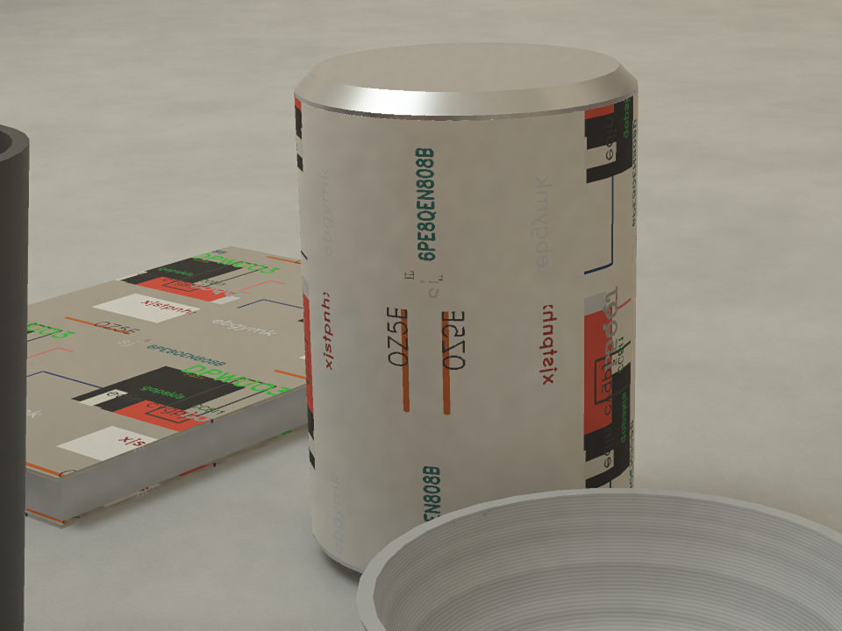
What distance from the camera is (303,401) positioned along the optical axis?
51.5 cm

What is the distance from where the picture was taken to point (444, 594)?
0.367 m

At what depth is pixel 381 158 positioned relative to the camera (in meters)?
0.384

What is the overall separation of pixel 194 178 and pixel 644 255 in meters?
0.229

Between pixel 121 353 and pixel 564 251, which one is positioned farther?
pixel 121 353

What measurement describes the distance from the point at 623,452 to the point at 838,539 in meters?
0.070

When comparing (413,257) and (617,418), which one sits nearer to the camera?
(413,257)

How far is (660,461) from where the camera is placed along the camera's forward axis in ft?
1.600

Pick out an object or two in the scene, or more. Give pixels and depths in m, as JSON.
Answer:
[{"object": "can", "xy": [464, 281], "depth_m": 0.387}]

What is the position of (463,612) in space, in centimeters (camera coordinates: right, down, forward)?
(0.8, 5.7, 36.8)

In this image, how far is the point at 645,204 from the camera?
75.8cm

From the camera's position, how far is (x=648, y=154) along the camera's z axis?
2.786 feet

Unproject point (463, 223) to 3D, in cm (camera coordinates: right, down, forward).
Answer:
(0.9, -1.8, 38.4)

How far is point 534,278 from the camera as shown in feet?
1.277

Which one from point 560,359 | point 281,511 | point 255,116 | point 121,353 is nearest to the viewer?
point 560,359

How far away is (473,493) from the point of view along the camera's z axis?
0.400 metres

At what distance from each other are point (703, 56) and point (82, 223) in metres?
0.480

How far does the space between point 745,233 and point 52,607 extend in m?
0.371
